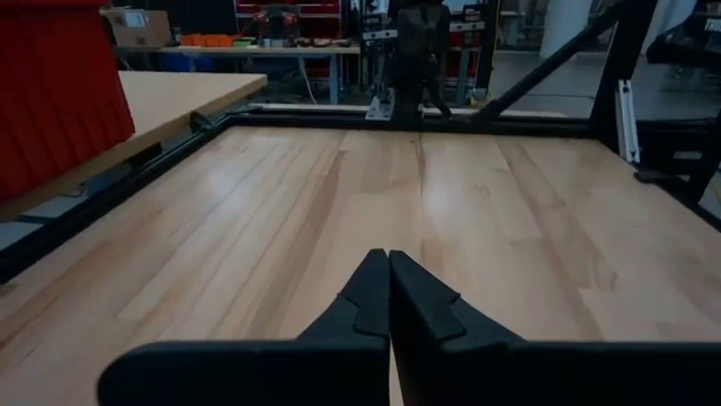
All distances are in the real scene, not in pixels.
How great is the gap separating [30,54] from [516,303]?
58.0 centimetres

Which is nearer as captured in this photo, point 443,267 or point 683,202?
point 443,267

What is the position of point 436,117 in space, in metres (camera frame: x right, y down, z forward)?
(0.149, -0.181, 0.746)

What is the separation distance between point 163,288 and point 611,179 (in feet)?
1.979

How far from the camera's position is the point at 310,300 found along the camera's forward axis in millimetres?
322

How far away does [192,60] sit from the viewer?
313.1 centimetres

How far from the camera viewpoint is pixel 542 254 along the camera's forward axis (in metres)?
0.381

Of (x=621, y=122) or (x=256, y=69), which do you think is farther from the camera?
(x=256, y=69)

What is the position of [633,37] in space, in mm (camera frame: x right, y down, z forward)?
(456, -284, 609)

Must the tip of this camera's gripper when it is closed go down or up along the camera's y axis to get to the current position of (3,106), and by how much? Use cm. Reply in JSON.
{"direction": "up", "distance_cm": 12.6}

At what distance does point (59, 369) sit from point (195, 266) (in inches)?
5.03

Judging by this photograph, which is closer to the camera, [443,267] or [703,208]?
[443,267]

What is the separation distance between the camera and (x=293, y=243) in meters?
0.397

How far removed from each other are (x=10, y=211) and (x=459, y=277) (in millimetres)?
500

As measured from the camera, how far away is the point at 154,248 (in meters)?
0.390

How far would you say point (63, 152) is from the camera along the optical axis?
46.6cm

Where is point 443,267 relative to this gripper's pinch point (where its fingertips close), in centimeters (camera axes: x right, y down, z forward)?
(6.9, 4.2, 25.3)

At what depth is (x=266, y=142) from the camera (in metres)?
0.680

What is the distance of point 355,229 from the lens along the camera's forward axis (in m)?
0.422

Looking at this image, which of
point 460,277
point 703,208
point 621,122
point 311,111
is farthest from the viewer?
point 311,111

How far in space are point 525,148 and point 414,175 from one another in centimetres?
24.7

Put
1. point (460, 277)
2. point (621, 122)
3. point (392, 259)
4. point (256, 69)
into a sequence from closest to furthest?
point (392, 259) → point (460, 277) → point (621, 122) → point (256, 69)

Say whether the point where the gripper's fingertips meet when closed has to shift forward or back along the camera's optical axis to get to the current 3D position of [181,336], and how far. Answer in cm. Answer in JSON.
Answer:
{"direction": "forward", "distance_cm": 17.7}

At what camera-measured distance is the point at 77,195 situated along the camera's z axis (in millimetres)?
486

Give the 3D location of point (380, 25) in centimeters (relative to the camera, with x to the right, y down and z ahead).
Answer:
(2.4, -26.2, 52.7)

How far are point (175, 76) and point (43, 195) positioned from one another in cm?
77.0

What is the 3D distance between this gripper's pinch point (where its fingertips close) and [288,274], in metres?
0.260
